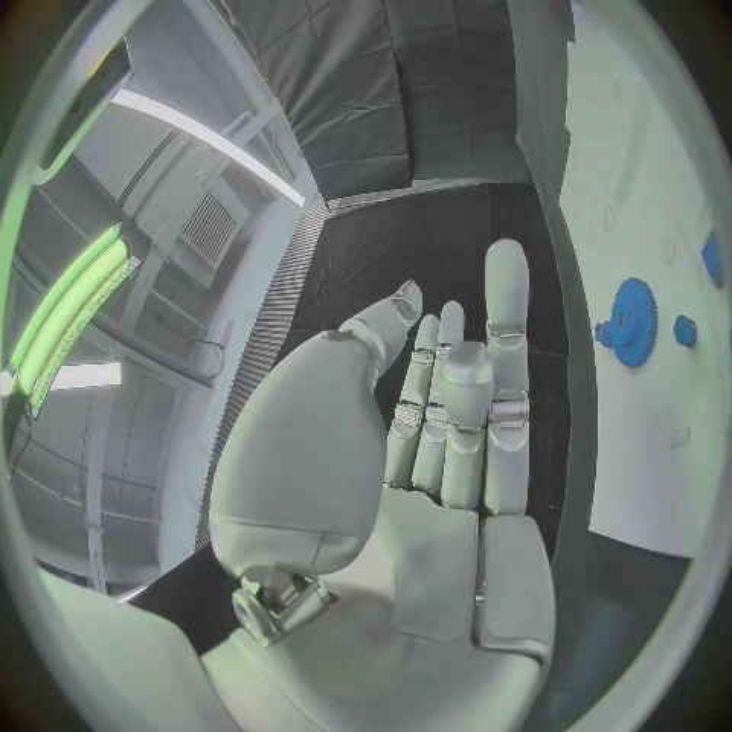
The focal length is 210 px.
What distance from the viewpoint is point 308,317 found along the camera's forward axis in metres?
1.07

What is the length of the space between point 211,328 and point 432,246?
1858 mm

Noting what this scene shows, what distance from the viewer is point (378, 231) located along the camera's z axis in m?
1.08

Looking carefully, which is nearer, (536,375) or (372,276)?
(536,375)

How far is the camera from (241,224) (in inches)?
60.79

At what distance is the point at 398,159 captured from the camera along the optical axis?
101.6cm

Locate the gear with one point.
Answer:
(630, 319)

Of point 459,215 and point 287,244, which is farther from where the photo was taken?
point 287,244

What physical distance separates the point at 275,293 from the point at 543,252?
1614mm

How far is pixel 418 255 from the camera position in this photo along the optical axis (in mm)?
926

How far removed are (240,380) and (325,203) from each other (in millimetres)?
1208

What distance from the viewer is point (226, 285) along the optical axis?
1.56 m

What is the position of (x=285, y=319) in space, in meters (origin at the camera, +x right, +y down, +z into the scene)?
(-0.511, -0.245, 1.191)

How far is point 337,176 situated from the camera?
1172mm

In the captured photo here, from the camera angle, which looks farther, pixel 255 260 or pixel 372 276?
pixel 255 260

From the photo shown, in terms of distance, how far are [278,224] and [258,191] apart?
2.476 ft

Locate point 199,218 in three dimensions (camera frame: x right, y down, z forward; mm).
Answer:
(-1436, -1018, 1209)

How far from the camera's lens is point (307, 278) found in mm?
1180
